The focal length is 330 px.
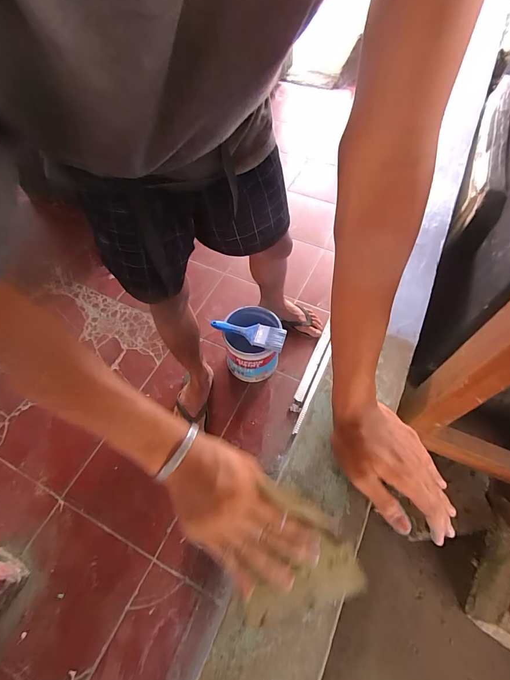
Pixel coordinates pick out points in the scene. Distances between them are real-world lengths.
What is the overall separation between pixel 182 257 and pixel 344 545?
52.0 centimetres

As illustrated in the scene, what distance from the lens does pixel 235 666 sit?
287mm

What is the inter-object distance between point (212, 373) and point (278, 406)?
24.9cm

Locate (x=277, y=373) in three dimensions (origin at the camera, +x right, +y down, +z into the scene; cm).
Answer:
(7.9, 11.7, 115.3)

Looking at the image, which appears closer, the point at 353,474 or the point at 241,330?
the point at 353,474

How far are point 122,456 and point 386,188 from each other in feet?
3.39

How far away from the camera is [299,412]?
107.1 cm

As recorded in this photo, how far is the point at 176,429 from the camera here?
34.4cm

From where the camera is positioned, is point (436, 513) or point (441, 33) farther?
point (436, 513)

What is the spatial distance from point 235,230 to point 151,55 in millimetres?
452

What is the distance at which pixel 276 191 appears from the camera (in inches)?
24.23

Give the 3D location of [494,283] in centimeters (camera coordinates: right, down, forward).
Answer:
(34.7, -8.2, 48.2)

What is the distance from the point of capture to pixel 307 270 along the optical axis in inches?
64.46

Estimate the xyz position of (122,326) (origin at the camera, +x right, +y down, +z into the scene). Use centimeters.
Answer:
(-51.8, -5.1, 128.3)

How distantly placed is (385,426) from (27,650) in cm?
105.1

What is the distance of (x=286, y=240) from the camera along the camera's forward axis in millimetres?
790

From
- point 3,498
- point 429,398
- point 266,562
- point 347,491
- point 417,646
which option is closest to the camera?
point 266,562

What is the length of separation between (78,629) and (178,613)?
24.8cm

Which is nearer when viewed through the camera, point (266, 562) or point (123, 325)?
point (266, 562)

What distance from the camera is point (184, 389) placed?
109.5cm

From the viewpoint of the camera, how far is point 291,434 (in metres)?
1.03

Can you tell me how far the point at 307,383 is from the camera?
43.90 inches

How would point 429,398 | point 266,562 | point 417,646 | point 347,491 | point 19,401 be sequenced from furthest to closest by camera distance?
point 19,401, point 417,646, point 429,398, point 347,491, point 266,562
